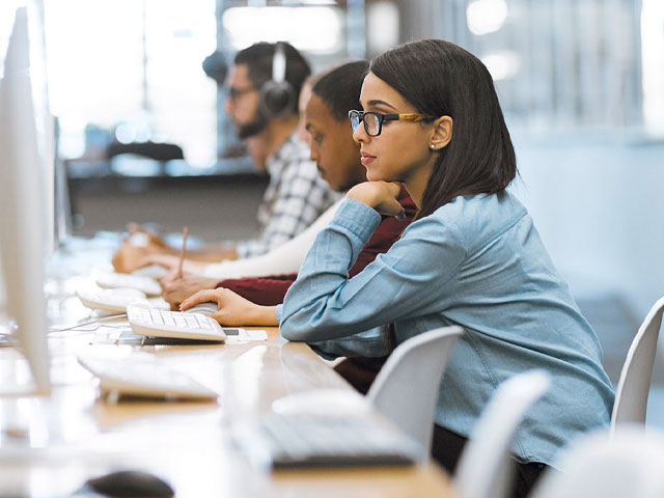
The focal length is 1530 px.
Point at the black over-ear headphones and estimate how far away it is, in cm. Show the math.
Pixel: (277, 87)
Edges: (276, 116), (280, 42)
Span in the image = √((280 - 276)² + (116 - 42)²) = 74 px
Physical span ≈ 21.7 cm
Depth = focal length · physical span / span in the image = 1530 · 21.7 / 74 = 448.7 cm
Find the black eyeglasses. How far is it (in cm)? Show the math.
Pixel: (379, 119)
Edges: (351, 121), (434, 117)
Span in the image = √((434 - 351)² + (121 - 117)²) = 83 px
Physical span ≈ 14.0 cm
Depth = focal length · physical span / span in the image = 1530 · 14.0 / 83 = 258.1 cm
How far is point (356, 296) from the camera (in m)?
2.41
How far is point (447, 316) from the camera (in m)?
2.45
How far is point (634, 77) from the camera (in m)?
5.98
